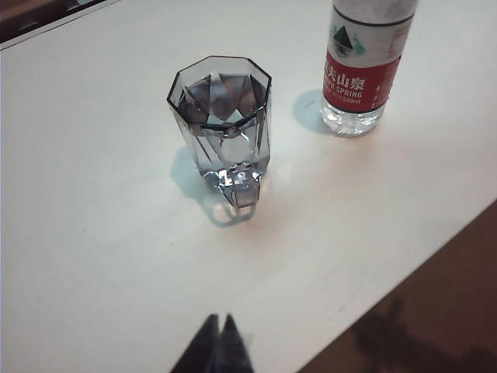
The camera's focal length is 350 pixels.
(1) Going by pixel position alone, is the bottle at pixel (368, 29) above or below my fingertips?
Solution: above
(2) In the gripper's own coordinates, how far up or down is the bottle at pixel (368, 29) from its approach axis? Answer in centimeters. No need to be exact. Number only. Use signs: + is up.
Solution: +5
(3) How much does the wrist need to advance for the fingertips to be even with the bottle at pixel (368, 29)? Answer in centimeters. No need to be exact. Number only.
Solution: 23
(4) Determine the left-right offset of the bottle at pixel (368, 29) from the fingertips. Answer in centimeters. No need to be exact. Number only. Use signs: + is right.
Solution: +9
